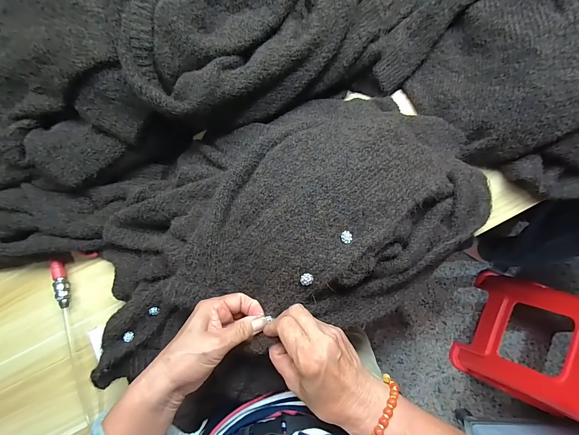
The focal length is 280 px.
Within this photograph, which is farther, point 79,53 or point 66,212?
point 66,212

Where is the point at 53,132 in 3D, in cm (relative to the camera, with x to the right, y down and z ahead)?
(-40.9, -14.7, 48.9)

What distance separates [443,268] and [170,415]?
1.205 meters

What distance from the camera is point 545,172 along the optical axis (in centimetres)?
50.9

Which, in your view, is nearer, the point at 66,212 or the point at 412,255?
the point at 412,255

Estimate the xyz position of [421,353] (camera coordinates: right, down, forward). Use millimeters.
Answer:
(539, 556, 1151)

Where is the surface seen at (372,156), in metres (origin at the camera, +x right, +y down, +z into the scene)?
(0.106, -0.077, 0.359)

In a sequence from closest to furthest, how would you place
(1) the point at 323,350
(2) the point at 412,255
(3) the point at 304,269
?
1. (1) the point at 323,350
2. (3) the point at 304,269
3. (2) the point at 412,255

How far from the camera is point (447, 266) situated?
3.920 ft

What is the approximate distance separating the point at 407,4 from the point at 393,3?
0.028 metres

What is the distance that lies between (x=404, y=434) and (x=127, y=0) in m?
0.635

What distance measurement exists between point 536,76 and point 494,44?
97 millimetres

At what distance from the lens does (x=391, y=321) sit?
3.861ft

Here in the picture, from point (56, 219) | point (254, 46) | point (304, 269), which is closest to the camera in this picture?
point (304, 269)

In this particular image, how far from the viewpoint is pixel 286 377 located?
285mm

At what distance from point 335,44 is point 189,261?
427 mm

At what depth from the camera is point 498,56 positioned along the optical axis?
492mm

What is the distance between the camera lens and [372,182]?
0.347m

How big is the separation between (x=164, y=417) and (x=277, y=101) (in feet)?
1.506

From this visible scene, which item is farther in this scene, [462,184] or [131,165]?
[131,165]

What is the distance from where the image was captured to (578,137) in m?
0.469

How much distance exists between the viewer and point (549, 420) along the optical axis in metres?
0.990

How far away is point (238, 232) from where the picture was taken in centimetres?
36.8
